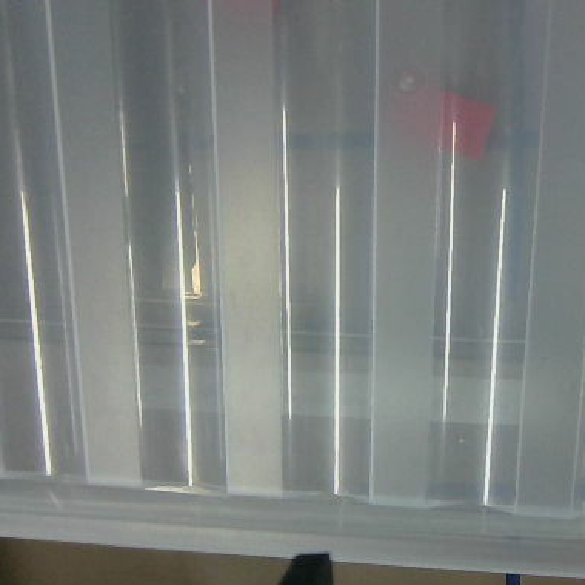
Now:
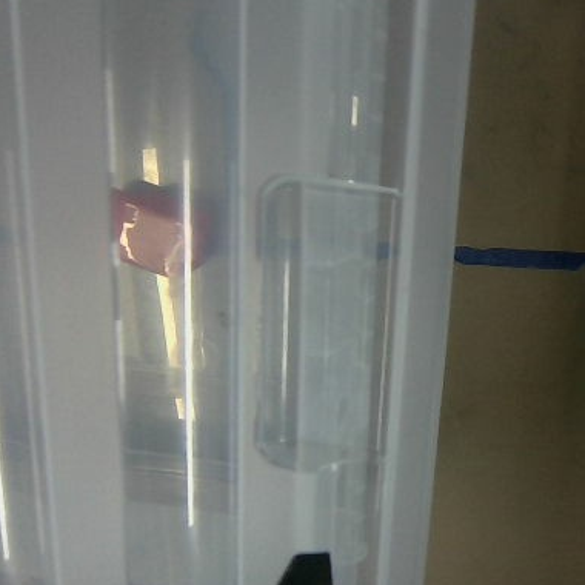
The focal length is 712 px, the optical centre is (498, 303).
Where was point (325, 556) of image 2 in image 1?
on the gripper
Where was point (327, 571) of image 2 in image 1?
on the gripper
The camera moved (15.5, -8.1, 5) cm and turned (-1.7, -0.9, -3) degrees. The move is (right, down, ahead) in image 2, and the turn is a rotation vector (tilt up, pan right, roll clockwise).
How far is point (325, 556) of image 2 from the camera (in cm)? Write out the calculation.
Same point in image 1: it moves with the camera, so can't triangulate
Depth ~ 14.2 cm
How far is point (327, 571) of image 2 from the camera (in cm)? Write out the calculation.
Same point in image 1: it moves with the camera, so can't triangulate
Depth ~ 13.9 cm
